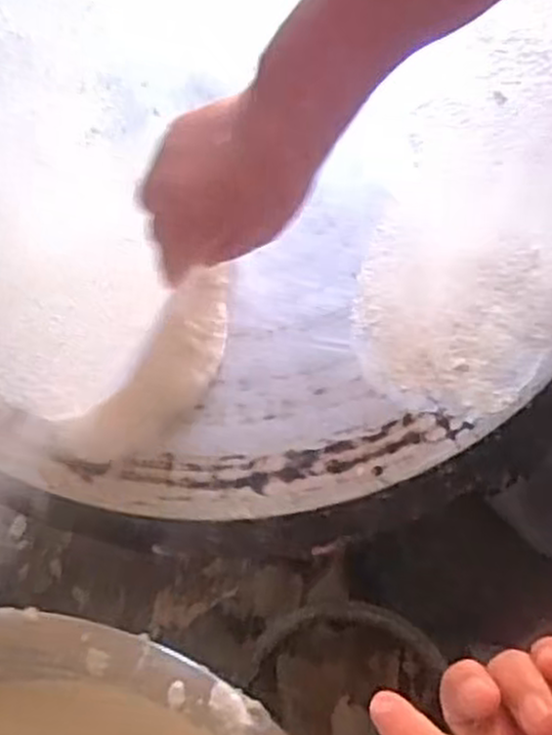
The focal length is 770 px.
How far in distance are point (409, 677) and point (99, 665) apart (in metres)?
0.572

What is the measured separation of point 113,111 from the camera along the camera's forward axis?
57.9 cm

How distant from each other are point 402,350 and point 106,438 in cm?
19.8

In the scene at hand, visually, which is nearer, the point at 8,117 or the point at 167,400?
the point at 167,400

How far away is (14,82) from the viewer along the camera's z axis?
1.965 feet

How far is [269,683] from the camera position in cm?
97.6

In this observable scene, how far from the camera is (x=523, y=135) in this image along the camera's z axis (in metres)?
0.561

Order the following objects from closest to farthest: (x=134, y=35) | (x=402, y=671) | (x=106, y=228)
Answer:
(x=106, y=228) → (x=134, y=35) → (x=402, y=671)

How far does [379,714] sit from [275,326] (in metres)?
0.252

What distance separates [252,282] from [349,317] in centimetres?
7.1

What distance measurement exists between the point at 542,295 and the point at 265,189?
24.0 cm

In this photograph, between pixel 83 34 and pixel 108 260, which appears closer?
pixel 108 260

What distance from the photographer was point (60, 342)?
1.737ft

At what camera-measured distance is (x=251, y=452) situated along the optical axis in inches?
19.71

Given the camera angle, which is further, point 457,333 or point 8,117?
point 8,117

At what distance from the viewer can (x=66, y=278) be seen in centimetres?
54.4

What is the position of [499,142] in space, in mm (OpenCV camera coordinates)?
(169, -171, 558)

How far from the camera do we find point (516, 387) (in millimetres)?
508

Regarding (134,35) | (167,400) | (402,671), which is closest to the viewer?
(167,400)

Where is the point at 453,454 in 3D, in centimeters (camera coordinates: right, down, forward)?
(11.6, 5.5, 49.8)

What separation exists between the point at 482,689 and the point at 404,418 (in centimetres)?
22.6

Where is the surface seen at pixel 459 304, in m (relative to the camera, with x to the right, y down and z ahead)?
(0.127, -0.045, 0.523)

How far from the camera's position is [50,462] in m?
0.508
